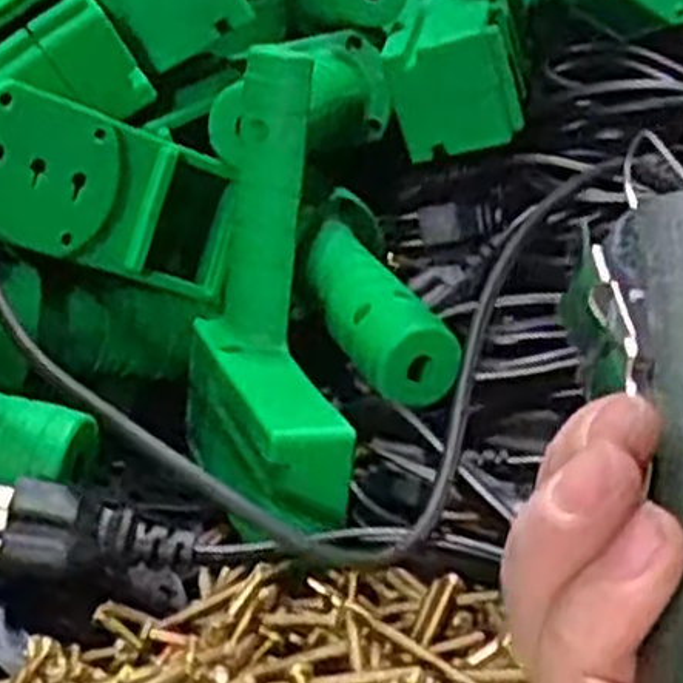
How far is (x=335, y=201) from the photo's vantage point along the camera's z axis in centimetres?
48.4

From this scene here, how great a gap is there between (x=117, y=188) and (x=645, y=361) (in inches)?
8.47

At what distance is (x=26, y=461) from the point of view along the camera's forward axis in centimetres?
34.1

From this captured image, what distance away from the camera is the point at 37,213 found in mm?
381

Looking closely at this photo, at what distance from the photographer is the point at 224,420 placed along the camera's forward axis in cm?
38.5

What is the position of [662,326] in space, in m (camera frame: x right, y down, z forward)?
(0.067, -0.003, 0.249)

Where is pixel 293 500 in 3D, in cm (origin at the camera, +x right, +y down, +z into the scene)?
(-1.4, 4.5, 34.4)

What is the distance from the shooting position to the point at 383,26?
51.8 centimetres

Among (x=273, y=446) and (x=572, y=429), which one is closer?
(x=572, y=429)

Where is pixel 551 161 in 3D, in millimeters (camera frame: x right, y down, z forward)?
(90, -77, 500)

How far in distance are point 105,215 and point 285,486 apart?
11.8 cm

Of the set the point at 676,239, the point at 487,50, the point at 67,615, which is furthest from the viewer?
the point at 487,50

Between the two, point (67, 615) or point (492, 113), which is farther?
point (492, 113)

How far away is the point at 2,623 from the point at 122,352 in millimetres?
125

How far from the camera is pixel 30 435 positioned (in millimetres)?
343

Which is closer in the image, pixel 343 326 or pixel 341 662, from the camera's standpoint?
pixel 341 662

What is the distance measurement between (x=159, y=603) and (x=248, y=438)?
5.3 cm

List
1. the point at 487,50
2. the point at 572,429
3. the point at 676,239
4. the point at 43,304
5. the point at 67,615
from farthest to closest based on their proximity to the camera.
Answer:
the point at 487,50
the point at 43,304
the point at 67,615
the point at 676,239
the point at 572,429

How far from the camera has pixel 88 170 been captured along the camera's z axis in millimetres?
388

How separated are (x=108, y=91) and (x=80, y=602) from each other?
0.620 feet

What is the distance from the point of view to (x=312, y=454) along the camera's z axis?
340 millimetres

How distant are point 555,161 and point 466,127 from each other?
0.140 feet

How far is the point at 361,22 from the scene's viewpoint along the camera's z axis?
1.672 ft
